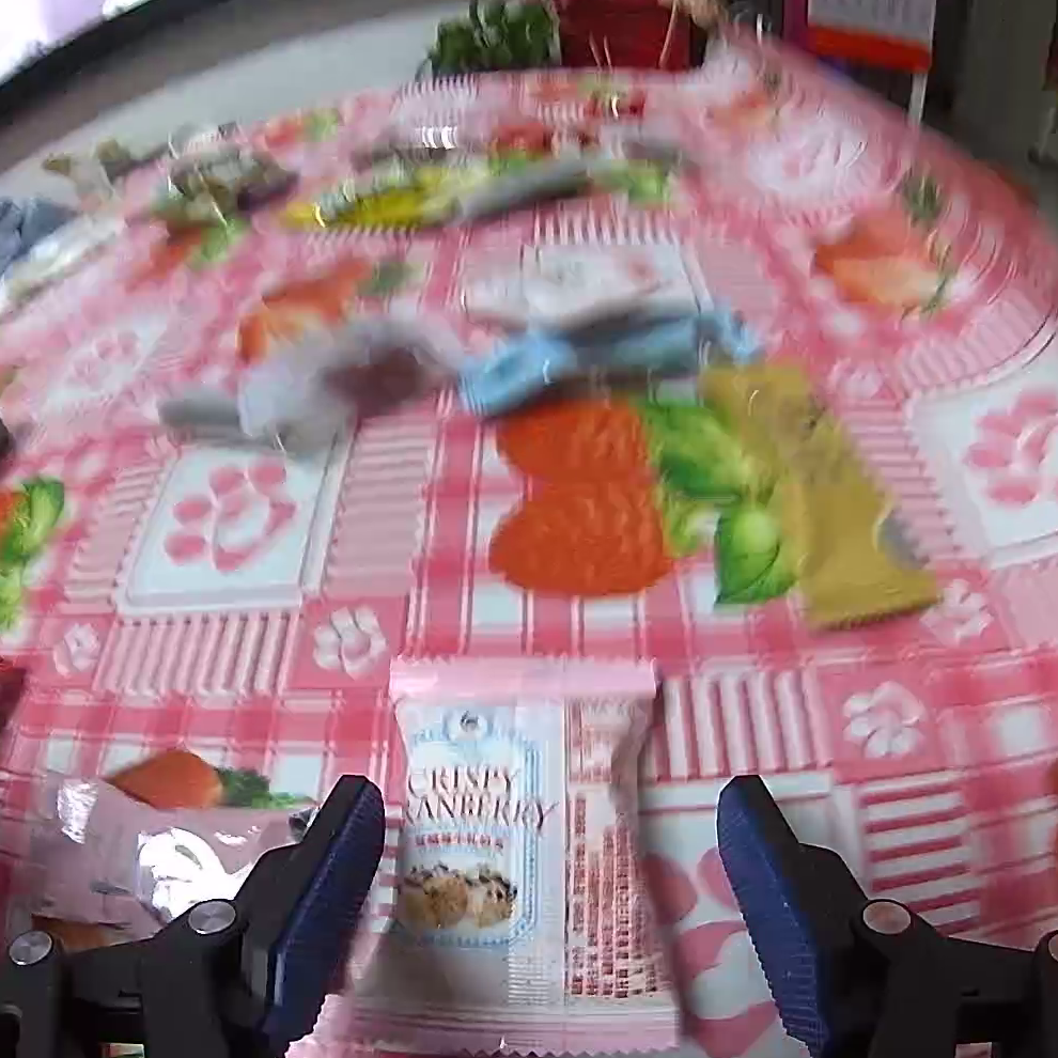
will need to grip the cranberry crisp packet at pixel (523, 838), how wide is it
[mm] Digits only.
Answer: 46
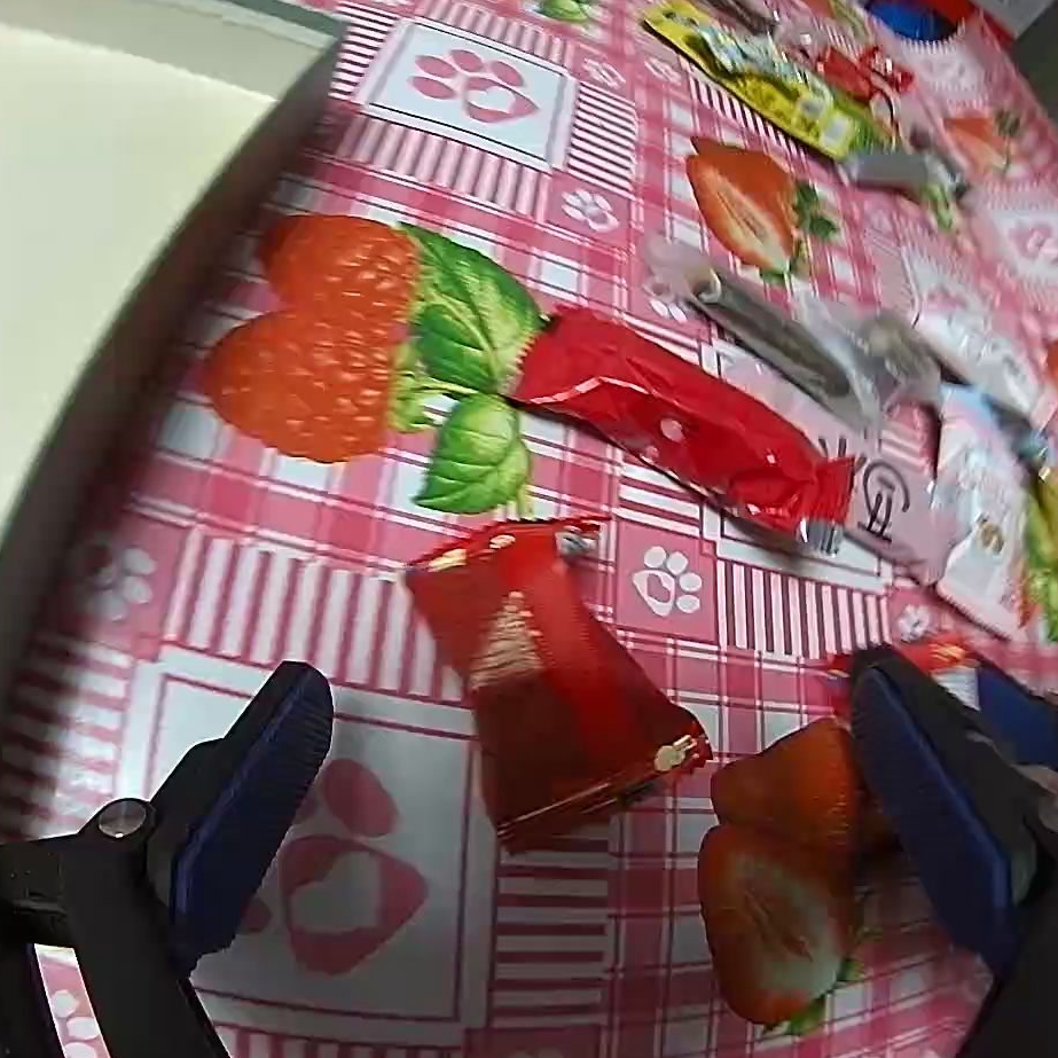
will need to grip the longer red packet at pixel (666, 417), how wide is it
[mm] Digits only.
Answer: 28
